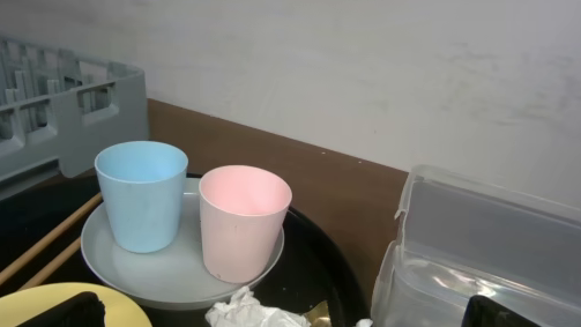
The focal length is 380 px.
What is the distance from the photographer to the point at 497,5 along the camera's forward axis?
1.622 ft

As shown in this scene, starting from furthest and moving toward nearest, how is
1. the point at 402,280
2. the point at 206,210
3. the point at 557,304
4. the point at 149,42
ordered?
the point at 149,42 > the point at 557,304 > the point at 206,210 > the point at 402,280

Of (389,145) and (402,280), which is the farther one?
(389,145)

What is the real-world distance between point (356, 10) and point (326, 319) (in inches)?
17.22

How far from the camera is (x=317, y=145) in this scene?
654 millimetres

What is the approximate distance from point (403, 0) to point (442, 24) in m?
0.06

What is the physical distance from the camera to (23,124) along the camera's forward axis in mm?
372

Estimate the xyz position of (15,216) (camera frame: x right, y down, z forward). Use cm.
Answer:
(-26.8, 5.2, 35.4)

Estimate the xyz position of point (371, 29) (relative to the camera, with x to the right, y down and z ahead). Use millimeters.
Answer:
(118, -195, 556)

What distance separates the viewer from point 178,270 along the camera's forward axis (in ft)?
1.09

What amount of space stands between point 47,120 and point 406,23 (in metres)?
0.47

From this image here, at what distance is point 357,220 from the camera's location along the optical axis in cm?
46.6

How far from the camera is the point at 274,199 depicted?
0.33m

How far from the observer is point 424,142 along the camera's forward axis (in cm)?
59.1

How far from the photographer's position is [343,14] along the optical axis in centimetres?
56.2

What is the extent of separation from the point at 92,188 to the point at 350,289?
0.30 m

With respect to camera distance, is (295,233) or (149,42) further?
(149,42)

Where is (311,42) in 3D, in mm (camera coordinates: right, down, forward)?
(32, -189, 592)

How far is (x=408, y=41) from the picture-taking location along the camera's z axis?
545 millimetres

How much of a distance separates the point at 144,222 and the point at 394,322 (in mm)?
216

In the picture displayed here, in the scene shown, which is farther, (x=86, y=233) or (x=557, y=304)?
(x=557, y=304)

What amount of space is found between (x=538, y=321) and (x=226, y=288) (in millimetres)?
290

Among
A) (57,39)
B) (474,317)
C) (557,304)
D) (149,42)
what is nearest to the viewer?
(474,317)
